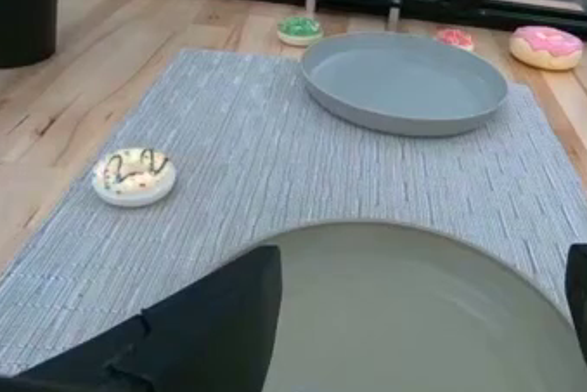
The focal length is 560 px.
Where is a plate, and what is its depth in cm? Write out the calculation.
Pixel: (402, 84)
Endpoints: (304, 72), (505, 97)
Size in pixels = sqrt((505 - 304)**2 + (97 - 72)**2) = 203 px
True size ~ 19.2 cm
Depth = focal length * true size / size in pixels = 560 * 19.2 / 203 = 53.0 cm
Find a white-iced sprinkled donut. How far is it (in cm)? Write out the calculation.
Pixel: (134, 170)
Endpoints: (92, 176), (174, 176)
Size in pixels = 174 - 92 = 82 px
True size ~ 4.9 cm
Depth = focal length * true size / size in pixels = 560 * 4.9 / 82 = 33.5 cm
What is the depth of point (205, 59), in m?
0.552
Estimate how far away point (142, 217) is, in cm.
34.6
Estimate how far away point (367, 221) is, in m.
0.328
